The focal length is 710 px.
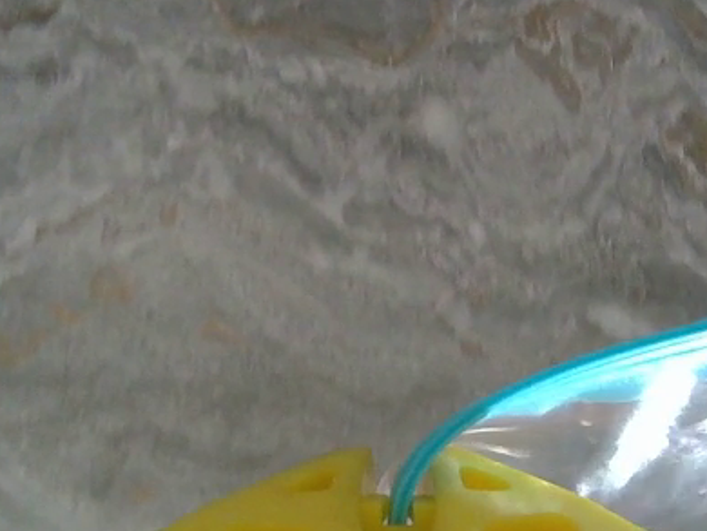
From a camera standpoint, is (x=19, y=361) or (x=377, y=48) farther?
(x=377, y=48)

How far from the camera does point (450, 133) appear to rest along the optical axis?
283mm

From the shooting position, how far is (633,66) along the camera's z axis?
293mm

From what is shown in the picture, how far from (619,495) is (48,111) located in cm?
26.2

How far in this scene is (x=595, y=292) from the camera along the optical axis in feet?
0.927

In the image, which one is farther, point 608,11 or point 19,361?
point 608,11

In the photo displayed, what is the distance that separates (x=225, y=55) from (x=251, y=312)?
0.331ft

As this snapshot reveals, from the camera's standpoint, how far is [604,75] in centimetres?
29.1

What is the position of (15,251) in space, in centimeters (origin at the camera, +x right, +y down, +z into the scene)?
(-12.3, -0.6, 26.3)

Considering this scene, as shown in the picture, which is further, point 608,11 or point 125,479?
point 608,11

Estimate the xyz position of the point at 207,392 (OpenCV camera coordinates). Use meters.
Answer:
(-0.053, 0.046, 0.265)

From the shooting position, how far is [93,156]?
269 millimetres

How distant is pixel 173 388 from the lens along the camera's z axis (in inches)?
10.41

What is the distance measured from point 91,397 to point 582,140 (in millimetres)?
215

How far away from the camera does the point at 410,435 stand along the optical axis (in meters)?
0.271

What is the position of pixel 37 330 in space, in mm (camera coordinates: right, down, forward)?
(-114, 23, 262)

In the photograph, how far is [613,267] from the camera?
284mm

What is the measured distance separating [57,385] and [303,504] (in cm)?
21.0

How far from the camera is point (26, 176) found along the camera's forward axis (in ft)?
0.872

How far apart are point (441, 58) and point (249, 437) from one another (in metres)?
0.166

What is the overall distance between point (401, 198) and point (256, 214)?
0.185ft
